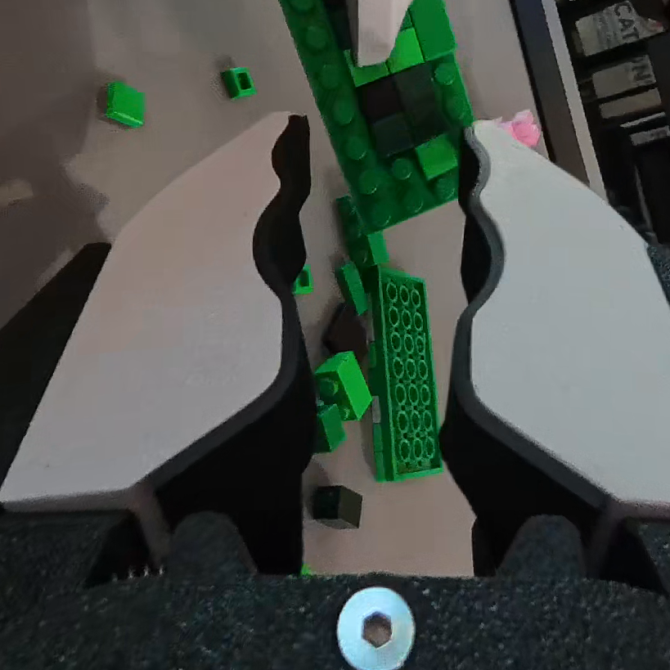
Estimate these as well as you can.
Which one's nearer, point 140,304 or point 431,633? point 431,633
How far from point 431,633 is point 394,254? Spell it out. nineteen centimetres
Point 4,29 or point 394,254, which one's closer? point 4,29
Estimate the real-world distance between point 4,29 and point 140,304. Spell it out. eight centimetres
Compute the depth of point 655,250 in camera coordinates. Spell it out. nine centimetres
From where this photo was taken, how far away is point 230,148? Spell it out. eleven centimetres
